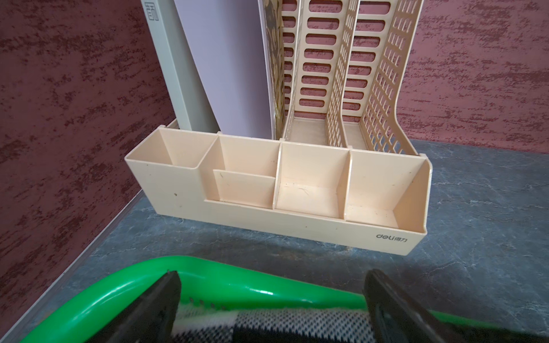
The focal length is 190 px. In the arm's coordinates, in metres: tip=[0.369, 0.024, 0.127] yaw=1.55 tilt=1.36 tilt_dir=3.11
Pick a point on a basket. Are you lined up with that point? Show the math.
Basket: at (220, 286)
Going straight down, the gripper lands at: (271, 299)
Offset right in the image ~ -0.031 m
Offset up in the image ~ 0.007 m
Image right, in the arm's axes = (cos(yaw), sin(yaw)) = (cos(1.55), sin(1.55)) = (0.021, 1.000)
Image up, in the arm's axes = (-sin(yaw), cos(yaw)) = (-1.000, 0.021)
Move = offset right * image right + offset up * image up = -0.031 * (0.021, 1.000) + 0.007 * (-1.000, 0.021) = (-0.008, -0.031) m
Target = tip + move = (0.369, 0.024) + (-0.008, -0.031) = (0.361, -0.007) m
Distance to move = sqrt((-0.008)**2 + (-0.031)**2) = 0.032 m
Lined up (within 0.02 m)? 0.032 >= 0.02, so no
